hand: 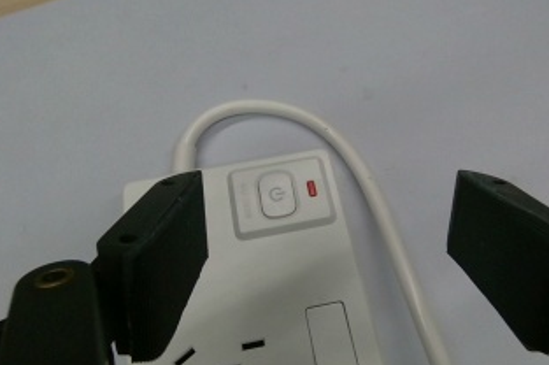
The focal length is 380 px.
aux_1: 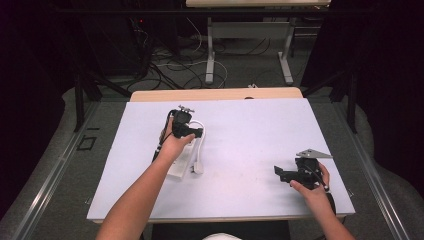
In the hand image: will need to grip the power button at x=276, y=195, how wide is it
13 mm
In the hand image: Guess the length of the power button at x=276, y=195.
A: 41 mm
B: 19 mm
B
